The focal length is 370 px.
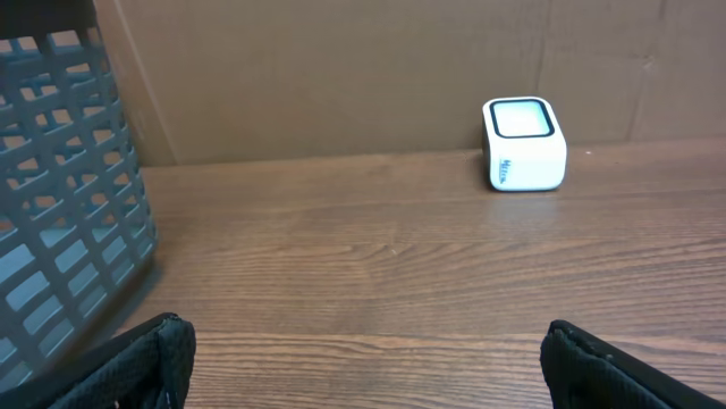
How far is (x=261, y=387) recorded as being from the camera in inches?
10.68

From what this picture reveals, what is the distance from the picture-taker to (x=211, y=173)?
0.624 meters

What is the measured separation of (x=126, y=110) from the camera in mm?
663

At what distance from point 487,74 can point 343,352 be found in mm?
447

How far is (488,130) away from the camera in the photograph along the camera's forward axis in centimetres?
47.0

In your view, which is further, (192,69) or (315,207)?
(192,69)

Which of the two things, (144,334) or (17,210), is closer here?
(144,334)

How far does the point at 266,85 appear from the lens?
0.602m

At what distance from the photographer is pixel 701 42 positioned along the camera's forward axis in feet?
1.605

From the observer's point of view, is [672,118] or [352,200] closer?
[352,200]

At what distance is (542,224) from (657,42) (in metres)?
0.324

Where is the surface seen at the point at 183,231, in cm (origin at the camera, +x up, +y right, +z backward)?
(-3.2, -23.4, -47.3)

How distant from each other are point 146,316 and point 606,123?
657 millimetres

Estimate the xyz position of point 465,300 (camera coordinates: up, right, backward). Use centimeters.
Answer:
(-8.4, 8.9, -32.6)

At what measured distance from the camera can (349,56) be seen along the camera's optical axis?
21.96 inches

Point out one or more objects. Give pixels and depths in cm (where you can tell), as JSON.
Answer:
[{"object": "brown cardboard wall", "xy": [339, 69], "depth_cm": 57.2}, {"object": "white scanner", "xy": [523, 143], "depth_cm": 44.6}, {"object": "grey mesh basket", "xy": [57, 193]}]

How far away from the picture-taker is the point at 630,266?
13.38 inches

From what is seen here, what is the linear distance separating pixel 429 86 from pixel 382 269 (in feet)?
1.065
